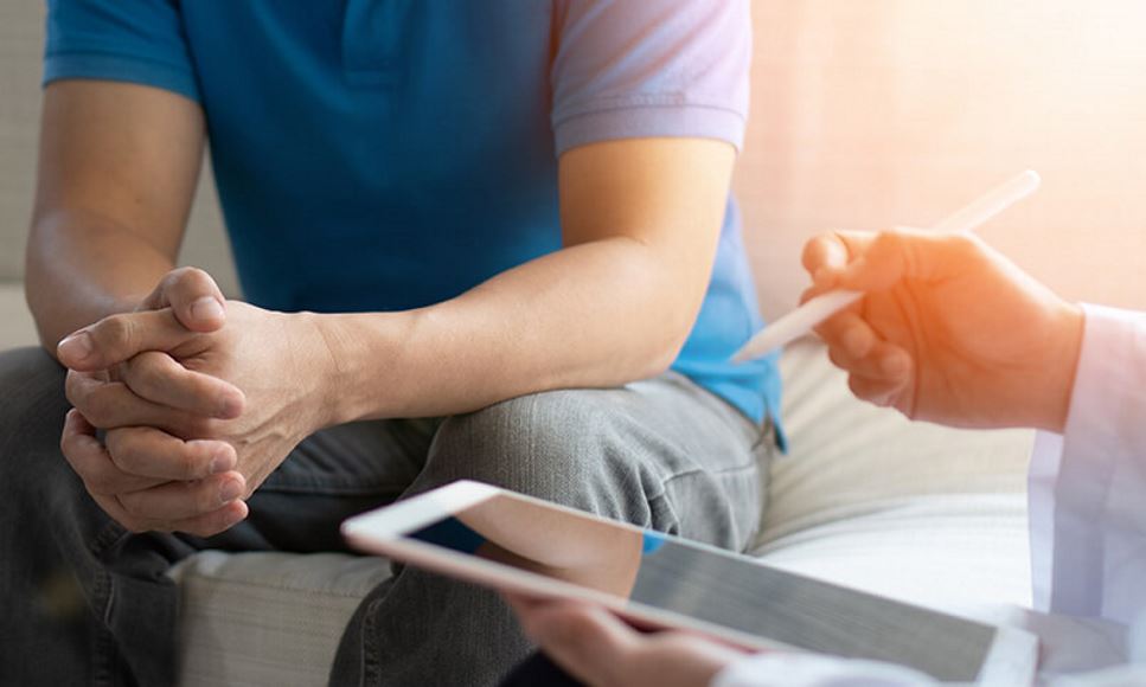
Which is the far one, the tablet screen or point <712, 174>?
[A] point <712, 174>
[B] the tablet screen
Answer:
A
Taking 1 metre as the threshold, is point <1007, 389> beyond it from the camera?
[A] No
[B] Yes
Answer:
A
For this image, determine the depth of point <308, 340>.
[A] 1.629 metres
[B] 0.477 metres
[C] 0.258 metres
[D] 0.881 metres
Answer:
D
From where this photo was taken, how far away is point <583, 537>?
[A] 0.342 metres
[B] 1.442 metres
[C] 0.702 metres
Answer:
C
